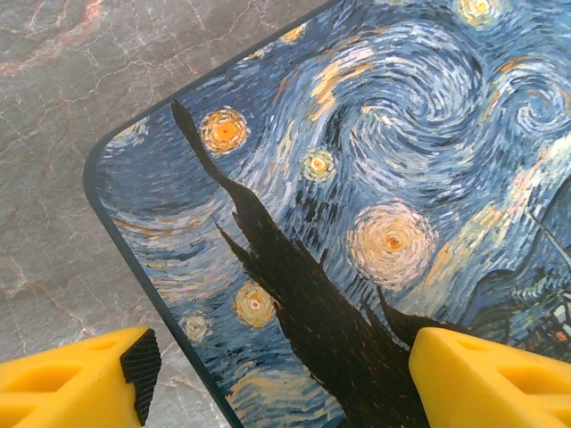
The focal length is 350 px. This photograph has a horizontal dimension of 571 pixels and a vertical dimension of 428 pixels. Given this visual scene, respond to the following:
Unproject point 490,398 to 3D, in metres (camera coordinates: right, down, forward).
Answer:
(0.037, 0.032, 0.062)

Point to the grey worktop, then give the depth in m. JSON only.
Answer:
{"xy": [53, 134], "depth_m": 0.169}

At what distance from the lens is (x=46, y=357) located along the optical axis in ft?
0.239

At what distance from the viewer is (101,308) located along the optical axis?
6.31 inches

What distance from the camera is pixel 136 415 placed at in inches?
3.22

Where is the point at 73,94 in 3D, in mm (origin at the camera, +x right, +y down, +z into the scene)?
(-102, -59, 171)

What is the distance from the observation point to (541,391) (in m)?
0.068

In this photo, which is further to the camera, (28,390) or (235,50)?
(235,50)

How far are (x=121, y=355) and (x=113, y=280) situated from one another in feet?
0.319

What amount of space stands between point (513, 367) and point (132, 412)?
0.083 m

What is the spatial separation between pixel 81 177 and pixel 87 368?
4.84 inches

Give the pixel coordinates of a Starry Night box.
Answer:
[375,178]

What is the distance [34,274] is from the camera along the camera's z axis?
0.161 m

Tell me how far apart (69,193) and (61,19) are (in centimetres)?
9.0

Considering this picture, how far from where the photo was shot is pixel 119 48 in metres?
0.175

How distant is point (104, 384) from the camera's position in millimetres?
68

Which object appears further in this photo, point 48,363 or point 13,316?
point 13,316

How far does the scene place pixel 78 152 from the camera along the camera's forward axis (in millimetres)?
168
